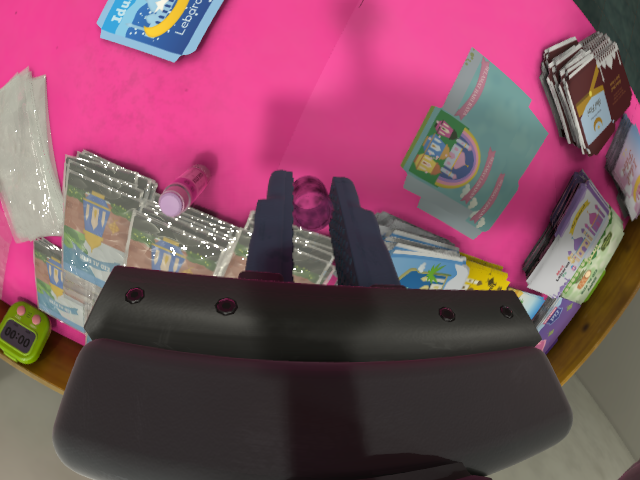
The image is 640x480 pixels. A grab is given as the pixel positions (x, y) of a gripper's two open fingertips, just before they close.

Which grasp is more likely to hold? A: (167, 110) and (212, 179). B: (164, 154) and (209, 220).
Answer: B

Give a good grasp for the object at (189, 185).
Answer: [[166, 166], [206, 210]]

